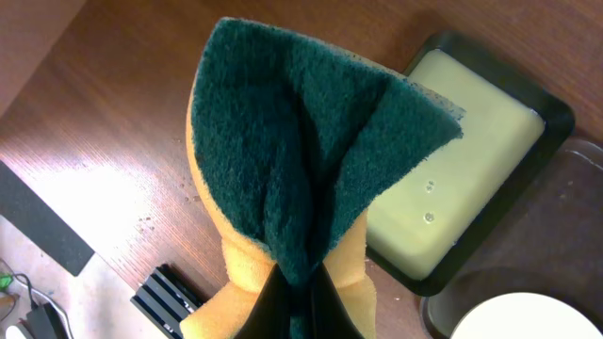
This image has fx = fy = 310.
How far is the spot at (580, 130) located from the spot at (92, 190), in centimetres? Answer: 65.8 centimetres
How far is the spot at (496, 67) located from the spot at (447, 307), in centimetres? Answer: 29.9 centimetres
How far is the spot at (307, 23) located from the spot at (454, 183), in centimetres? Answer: 28.7 centimetres
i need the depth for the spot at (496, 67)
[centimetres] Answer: 36.2 centimetres
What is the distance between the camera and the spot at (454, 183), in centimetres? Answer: 38.0 centimetres
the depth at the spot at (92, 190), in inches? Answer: 17.6 inches
